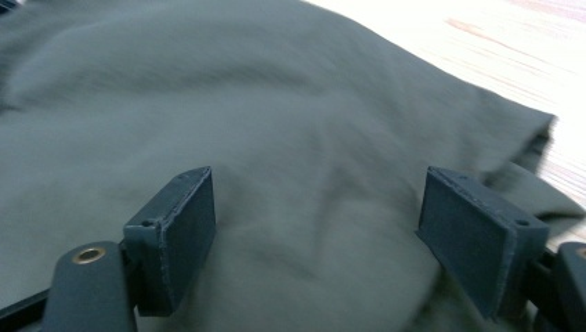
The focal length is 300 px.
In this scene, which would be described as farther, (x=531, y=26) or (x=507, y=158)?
(x=531, y=26)

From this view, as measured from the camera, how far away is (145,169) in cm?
10.9

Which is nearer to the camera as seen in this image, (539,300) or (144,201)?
(539,300)

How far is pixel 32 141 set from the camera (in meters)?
0.124

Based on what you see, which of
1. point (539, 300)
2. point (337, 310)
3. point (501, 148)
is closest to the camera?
point (539, 300)

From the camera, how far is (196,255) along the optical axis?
0.081 m

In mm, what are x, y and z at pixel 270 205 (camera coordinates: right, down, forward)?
(-7, 13, 98)

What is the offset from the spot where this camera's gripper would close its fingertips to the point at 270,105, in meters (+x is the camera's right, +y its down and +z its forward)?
(-0.018, -0.032, 0.016)

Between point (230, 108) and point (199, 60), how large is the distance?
1.33 inches

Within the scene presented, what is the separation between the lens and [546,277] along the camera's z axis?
0.061m

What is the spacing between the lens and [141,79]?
14.1 cm

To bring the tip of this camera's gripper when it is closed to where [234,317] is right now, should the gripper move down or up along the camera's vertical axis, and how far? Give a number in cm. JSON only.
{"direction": "down", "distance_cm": 3.6}

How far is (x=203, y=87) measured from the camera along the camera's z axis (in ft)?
0.456

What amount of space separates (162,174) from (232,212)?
1.21 inches

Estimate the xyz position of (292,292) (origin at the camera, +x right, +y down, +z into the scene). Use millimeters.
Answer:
(0, 37, 87)

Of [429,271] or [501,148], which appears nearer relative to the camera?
[429,271]

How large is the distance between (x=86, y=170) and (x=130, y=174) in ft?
0.061

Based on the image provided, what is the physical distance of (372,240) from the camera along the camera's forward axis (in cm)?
9.3

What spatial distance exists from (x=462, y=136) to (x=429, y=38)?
85 millimetres

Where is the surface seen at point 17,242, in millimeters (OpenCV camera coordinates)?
(-88, 25, 95)

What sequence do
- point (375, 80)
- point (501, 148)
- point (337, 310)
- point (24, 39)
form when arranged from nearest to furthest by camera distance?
point (337, 310), point (501, 148), point (375, 80), point (24, 39)

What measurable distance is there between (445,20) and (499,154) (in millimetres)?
110

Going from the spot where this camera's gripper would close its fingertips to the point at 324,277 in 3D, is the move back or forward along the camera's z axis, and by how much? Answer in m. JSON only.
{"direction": "back", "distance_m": 0.024}

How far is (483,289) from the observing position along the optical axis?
0.072 meters

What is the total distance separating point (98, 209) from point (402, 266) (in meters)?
0.098

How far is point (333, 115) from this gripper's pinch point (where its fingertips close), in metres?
0.030

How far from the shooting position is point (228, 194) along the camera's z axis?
0.332ft
